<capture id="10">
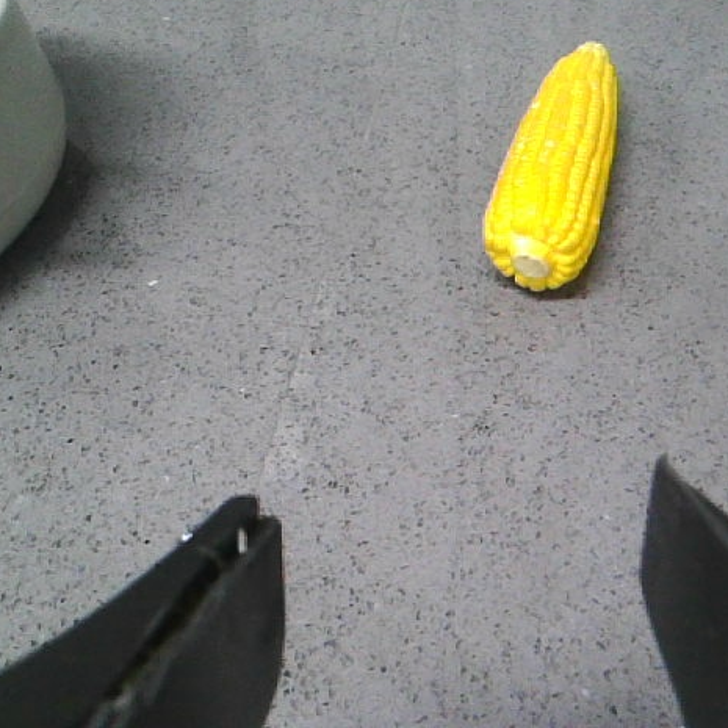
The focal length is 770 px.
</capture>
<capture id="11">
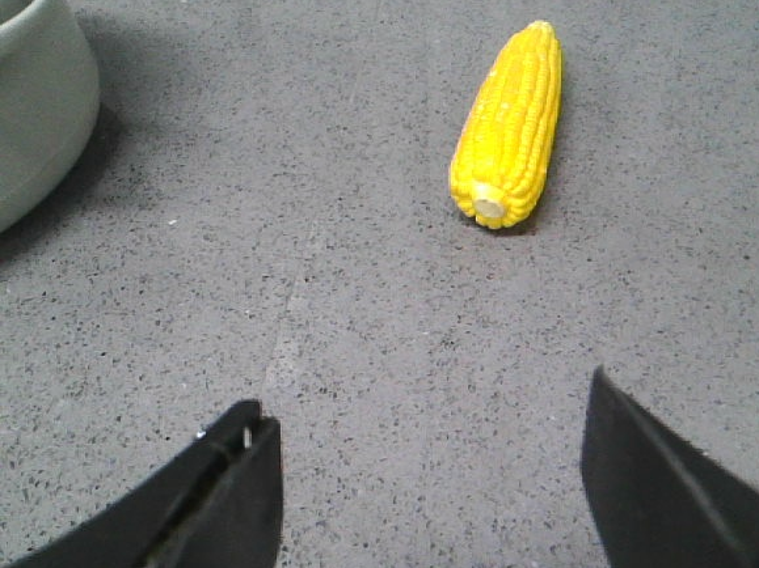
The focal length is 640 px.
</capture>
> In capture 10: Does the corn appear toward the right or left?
right
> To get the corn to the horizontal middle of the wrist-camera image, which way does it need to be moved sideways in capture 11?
left
